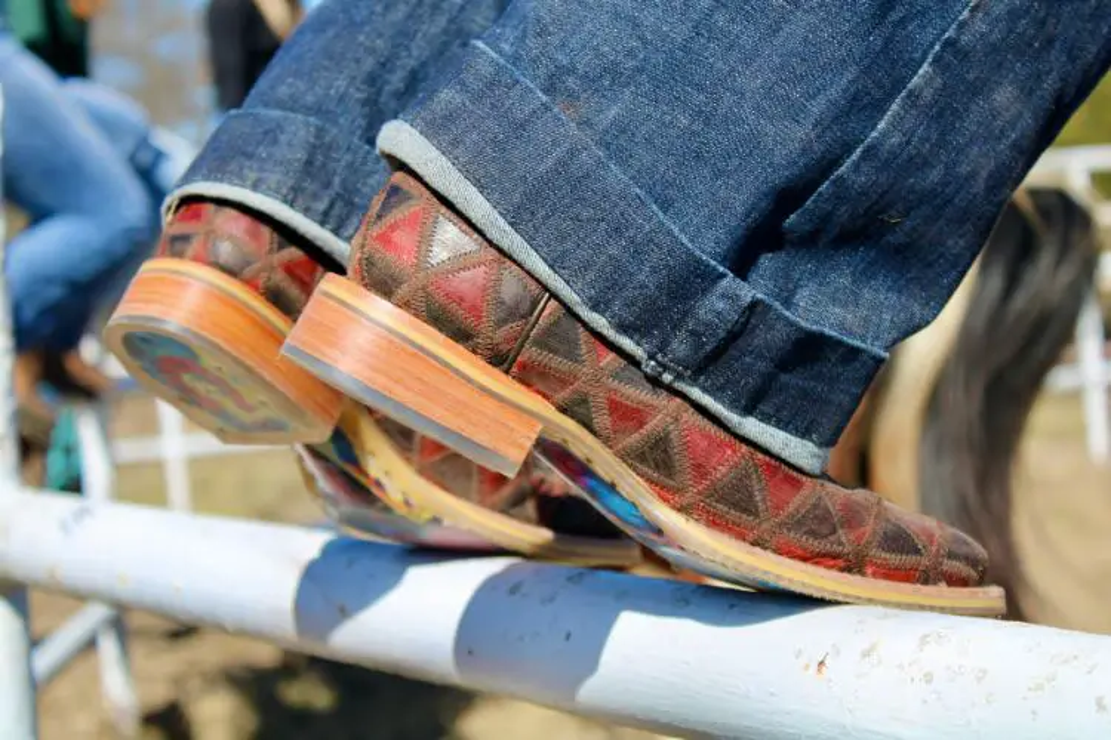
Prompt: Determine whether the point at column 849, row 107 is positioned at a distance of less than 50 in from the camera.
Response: Yes

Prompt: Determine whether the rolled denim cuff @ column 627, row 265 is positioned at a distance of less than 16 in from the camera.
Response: No

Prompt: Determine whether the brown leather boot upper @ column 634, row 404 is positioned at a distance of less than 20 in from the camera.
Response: No

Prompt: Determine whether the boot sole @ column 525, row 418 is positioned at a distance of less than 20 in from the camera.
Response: No

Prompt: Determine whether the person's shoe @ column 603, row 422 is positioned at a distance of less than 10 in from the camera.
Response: No

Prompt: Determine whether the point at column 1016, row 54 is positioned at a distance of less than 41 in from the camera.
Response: Yes

